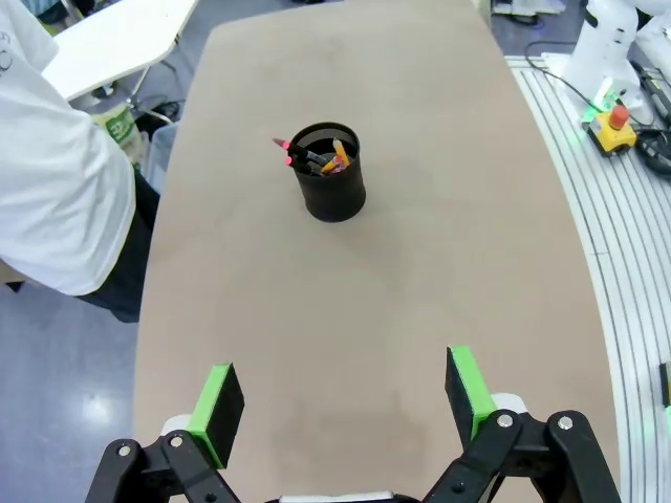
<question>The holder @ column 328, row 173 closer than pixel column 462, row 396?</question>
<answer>no</answer>
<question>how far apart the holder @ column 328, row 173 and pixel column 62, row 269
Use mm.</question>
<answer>Around 474mm, point to point.</answer>
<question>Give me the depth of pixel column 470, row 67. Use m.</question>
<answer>Somewhere near 0.584m.</answer>
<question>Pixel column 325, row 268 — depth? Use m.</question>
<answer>0.469m, roughly.</answer>
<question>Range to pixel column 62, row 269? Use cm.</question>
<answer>That's 51.6cm.</answer>
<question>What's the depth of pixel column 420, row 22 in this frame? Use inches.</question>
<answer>It's about 25.8in away.</answer>
